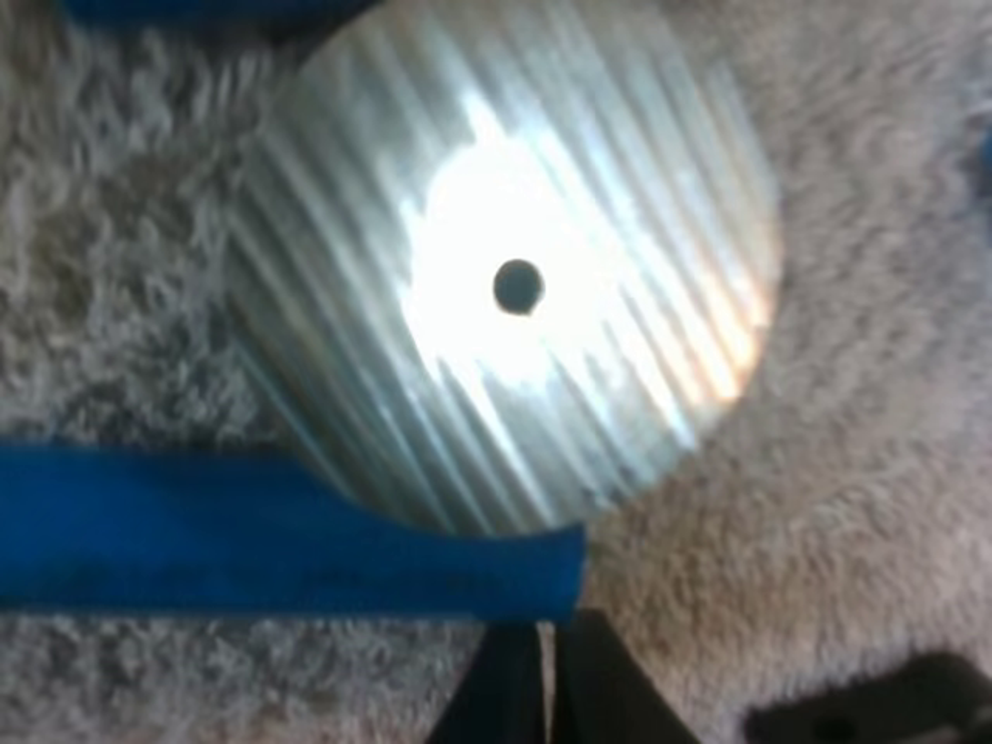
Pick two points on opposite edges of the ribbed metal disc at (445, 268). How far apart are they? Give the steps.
Real span ≈ 4.9 cm
Edges: (230, 268), (778, 268)
Span in pixels = 778 − 230 = 548 px
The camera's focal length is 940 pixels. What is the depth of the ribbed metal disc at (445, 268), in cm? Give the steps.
Depth = focal length × real span / span in pixels = 940 × 4.9 / 548 = 8.4 cm
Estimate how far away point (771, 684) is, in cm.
13.8
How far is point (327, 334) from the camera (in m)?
0.082
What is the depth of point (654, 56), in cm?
8.0
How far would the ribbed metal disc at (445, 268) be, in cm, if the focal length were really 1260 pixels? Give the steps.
Depth = focal length × real span / span in pixels = 1260 × 4.9 / 548 = 11.3 cm
